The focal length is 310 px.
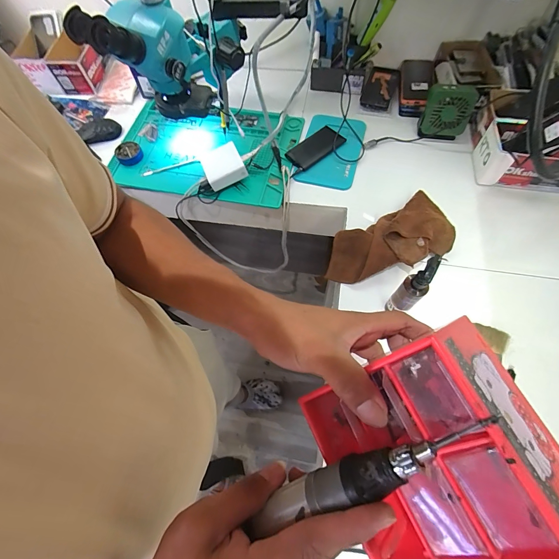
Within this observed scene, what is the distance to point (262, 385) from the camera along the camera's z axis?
48.10 inches

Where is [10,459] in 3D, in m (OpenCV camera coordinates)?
(-0.126, 0.084, 0.145)

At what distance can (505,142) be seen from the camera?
2.105ft

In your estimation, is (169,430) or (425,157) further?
(425,157)

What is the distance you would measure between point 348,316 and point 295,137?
0.644m

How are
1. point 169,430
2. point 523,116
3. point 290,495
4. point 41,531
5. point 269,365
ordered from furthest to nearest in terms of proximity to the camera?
point 269,365, point 523,116, point 169,430, point 290,495, point 41,531

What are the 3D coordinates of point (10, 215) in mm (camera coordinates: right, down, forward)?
(-135, -32, 155)

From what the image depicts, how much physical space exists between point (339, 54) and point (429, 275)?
2.048ft

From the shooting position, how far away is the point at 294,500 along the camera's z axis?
20.4 cm

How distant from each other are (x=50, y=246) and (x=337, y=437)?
0.232 m

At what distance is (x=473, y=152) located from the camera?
0.691 metres

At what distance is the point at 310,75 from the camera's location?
0.797 metres

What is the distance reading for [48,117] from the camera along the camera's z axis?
225 millimetres

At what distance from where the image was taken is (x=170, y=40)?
505mm

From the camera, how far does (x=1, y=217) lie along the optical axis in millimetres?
151

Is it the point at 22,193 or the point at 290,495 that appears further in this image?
the point at 290,495

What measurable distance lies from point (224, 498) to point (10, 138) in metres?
0.252

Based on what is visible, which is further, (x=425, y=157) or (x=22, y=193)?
(x=425, y=157)

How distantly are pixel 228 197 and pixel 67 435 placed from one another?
1.912 ft

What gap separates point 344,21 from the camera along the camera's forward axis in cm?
67.8

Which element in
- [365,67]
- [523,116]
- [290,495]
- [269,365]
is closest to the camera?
[290,495]

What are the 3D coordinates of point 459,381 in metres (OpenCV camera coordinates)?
(0.100, 0.057, 0.172)

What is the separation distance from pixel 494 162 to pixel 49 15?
44.53 inches
